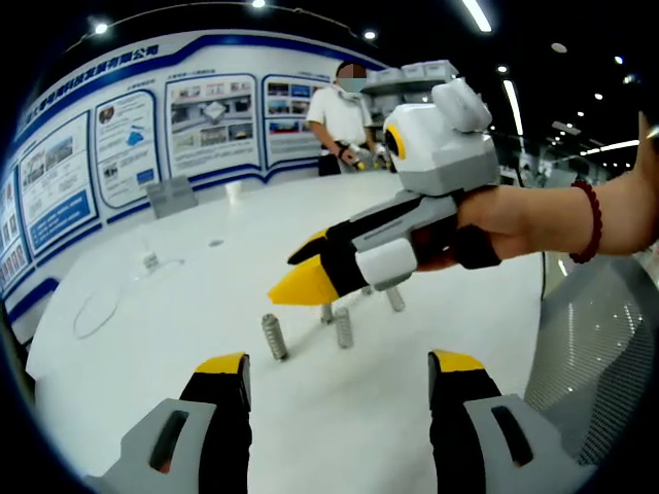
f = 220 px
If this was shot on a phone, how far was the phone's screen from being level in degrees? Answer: 64°.
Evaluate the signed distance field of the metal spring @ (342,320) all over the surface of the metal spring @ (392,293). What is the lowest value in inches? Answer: 2 inches.
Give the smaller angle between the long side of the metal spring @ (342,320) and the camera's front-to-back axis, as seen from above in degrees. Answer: 4°.
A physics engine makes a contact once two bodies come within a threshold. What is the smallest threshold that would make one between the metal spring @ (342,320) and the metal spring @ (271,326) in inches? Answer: 2 inches.
